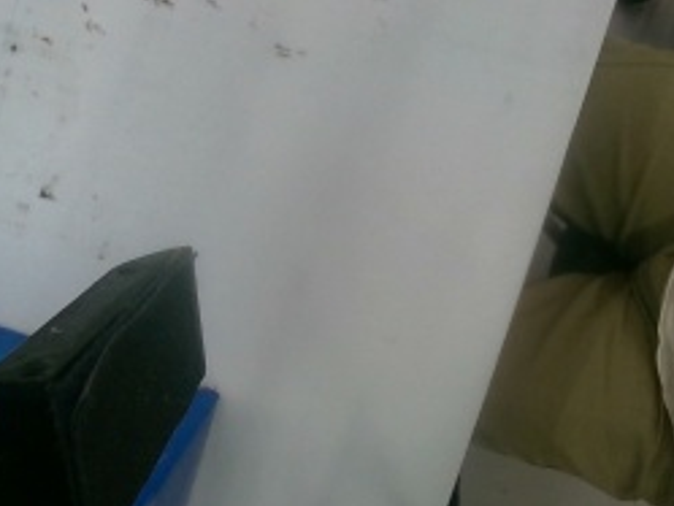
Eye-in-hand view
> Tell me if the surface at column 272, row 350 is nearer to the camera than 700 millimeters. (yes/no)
Yes
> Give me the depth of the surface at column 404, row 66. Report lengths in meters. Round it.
0.31 meters
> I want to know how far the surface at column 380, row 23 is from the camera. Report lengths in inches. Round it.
12 inches
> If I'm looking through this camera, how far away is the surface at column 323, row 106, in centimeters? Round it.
31 centimeters
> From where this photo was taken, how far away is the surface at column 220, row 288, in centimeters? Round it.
32 centimeters
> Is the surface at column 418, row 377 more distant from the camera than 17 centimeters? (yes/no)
Yes
